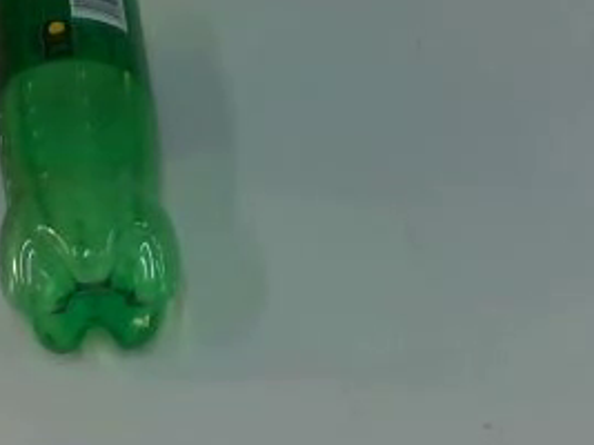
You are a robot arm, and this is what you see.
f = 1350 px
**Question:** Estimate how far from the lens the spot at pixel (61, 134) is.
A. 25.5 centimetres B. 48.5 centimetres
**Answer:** B

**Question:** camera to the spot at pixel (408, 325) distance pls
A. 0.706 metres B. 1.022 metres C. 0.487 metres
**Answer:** C

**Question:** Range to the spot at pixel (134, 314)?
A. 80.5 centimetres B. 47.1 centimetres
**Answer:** B

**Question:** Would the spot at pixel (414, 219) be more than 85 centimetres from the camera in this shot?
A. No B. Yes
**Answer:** A

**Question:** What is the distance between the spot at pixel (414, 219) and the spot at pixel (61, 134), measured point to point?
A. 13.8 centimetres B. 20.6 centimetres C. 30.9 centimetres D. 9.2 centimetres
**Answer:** A

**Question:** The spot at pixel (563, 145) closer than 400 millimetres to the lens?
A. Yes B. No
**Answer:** B

